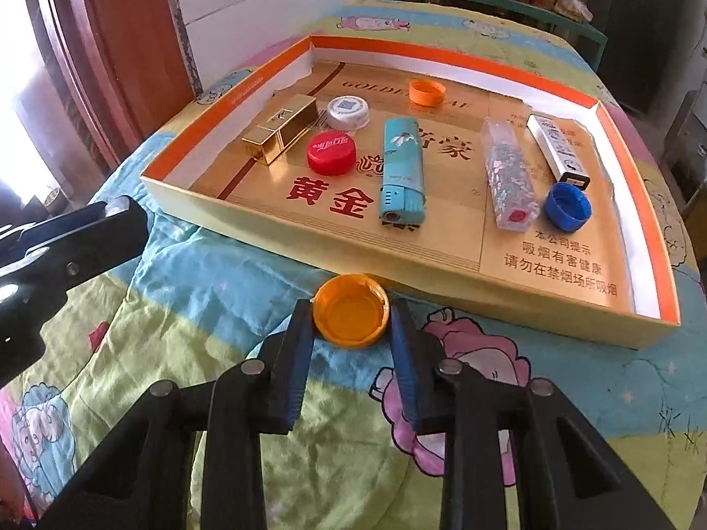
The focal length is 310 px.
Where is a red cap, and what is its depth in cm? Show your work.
Location: (332, 150)
Edges: (306, 153), (356, 153)
Size in the image = 356 − 306 = 50 px
True size ≈ 2.9 cm
Distance = focal length × true size / size in the image = 310 × 2.9 / 50 = 18.0 cm
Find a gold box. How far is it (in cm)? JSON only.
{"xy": [271, 137], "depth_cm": 18.1}
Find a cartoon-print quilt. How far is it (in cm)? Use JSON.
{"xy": [179, 313], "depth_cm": 12.8}
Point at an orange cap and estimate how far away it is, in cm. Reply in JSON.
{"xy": [424, 92], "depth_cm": 24.1}
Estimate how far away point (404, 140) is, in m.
0.178
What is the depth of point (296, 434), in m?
0.099
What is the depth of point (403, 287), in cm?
12.7
